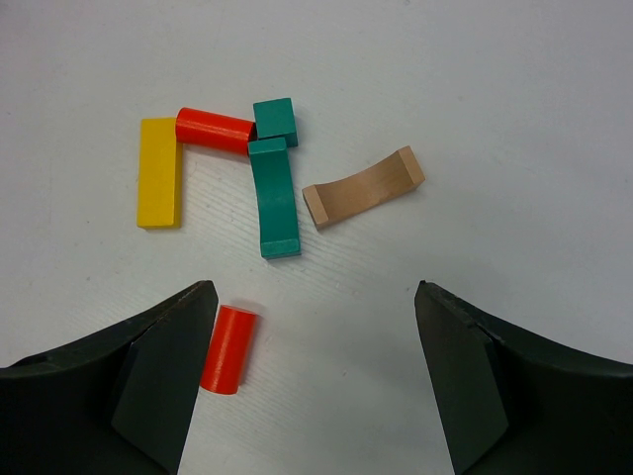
Query: Where in 3D space is the yellow bar, relative to the camera? Use the camera axes x right, y down, z forward and give the answer in inches.
Result: -4.0, -2.2, 10.2
Query: The camera defines the axes x right, y down, z forward. What's the position of the red cylinder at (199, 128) relative to it in inches?
Result: -2.9, -2.8, 9.9
